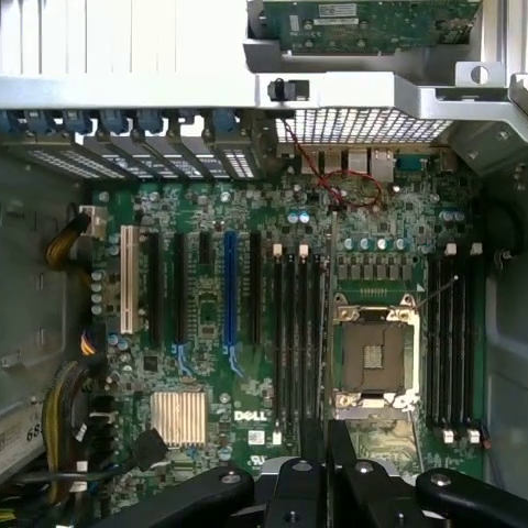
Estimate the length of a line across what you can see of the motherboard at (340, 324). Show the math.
Physical span ≈ 30.9 cm
Opposite edges: (106, 347), (483, 310)
Span in the image = √((483 - 106)² + (347 - 310)²) = 379 px
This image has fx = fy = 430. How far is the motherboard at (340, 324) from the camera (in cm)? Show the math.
Distance from the camera = focal length · physical span / span in the image = 430 · 30.9 / 379 = 35.1 cm
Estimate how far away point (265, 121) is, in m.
0.269
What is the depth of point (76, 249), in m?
0.346
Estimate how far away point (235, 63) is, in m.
0.373
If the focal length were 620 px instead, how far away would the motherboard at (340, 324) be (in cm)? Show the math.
Distance from the camera = focal length · physical span / span in the image = 620 · 30.9 / 379 = 50.5 cm
